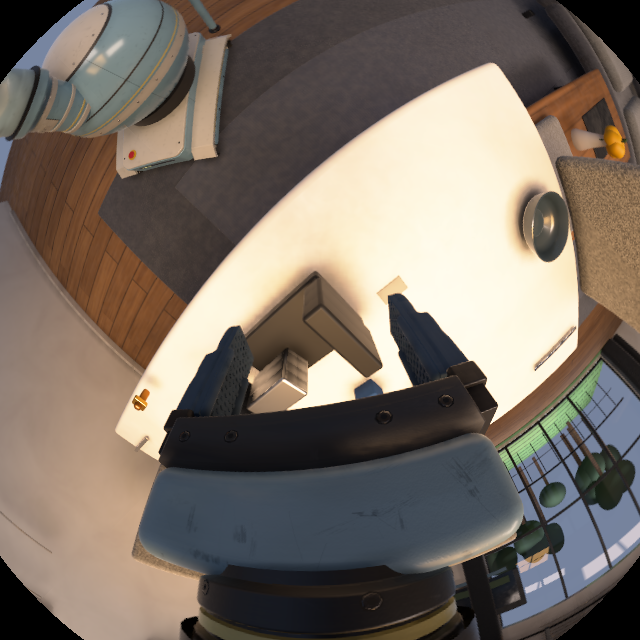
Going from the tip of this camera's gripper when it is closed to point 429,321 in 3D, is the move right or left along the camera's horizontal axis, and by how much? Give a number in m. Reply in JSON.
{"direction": "right", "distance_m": 0.055}

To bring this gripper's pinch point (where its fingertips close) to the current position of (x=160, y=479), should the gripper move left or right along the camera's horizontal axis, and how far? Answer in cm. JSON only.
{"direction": "left", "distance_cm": 4.3}

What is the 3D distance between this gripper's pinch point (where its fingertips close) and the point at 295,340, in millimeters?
240

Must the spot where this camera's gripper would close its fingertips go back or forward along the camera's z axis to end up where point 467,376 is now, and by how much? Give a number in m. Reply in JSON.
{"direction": "back", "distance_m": 0.083}

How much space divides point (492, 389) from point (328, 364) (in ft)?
1.67

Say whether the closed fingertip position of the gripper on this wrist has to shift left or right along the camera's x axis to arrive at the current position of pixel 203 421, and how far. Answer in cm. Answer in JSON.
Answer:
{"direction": "left", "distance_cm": 3.5}

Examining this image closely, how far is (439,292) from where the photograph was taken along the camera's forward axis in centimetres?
40.4

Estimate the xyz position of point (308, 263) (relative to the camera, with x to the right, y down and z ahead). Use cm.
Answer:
(-1.8, -9.0, 37.3)

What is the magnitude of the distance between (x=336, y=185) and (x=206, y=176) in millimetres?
891

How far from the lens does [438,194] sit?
31.8cm

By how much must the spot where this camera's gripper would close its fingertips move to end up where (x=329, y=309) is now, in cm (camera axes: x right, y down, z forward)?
(1.2, -1.7, 10.0)

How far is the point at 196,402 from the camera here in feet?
0.29

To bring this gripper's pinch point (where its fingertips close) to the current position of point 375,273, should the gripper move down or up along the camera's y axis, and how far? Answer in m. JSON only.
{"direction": "up", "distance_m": 0.083}

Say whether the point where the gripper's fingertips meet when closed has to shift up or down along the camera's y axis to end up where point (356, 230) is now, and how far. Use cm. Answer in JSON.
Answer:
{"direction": "up", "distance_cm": 14.4}

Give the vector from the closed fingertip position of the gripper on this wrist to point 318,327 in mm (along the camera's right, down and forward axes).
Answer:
(1, 2, 103)

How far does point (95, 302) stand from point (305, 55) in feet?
6.27

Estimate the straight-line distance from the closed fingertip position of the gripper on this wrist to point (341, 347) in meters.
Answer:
0.12

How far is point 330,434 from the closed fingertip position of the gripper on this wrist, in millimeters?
100

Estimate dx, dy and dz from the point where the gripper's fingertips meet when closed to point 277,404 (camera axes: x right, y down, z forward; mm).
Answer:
(-63, 125, 197)

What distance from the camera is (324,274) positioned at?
0.38m
